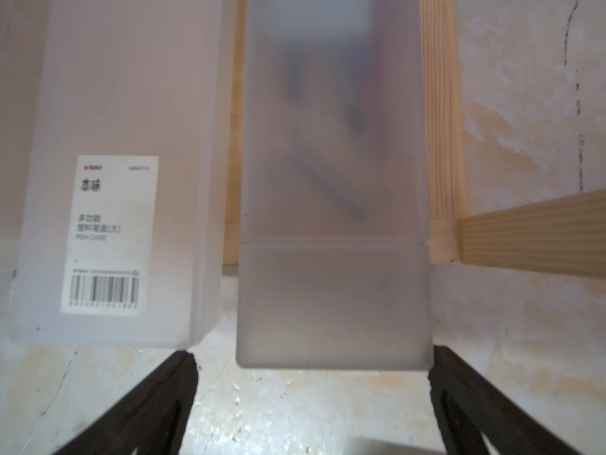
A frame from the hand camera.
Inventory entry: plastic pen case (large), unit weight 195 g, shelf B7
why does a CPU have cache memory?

It keeps frequently used data close to the cores so they wait less on slower main memory.

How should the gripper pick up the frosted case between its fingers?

Grip it gently by its sides and keep it level so the contents don't shift or spill.

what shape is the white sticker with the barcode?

Rectangular

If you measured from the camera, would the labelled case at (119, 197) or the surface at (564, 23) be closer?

labelled case at (119, 197)

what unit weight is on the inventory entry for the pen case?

The entry lists a unit weight of 195 g.

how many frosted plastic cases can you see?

Two cases

